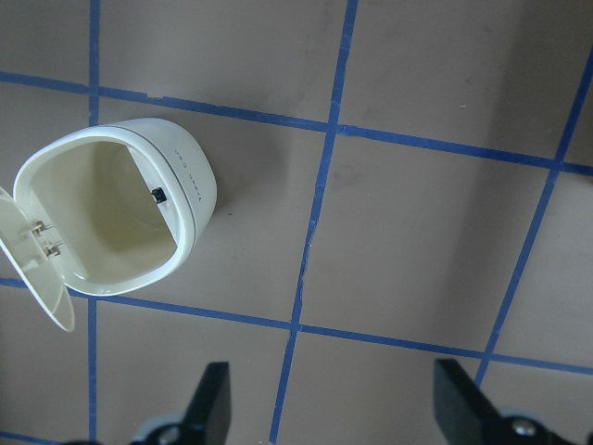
Q1. What's the approach-axis offset to the lid at (x=37, y=269) from the fingertips? No need to be exact.
A1. Approx. 163 mm.

Q2. How much should the hand move in the plane perpendicular to the gripper's axis to point right at the lid at (x=37, y=269)? No need to be exact.
A2. Left: 209 mm / up: 8 mm.

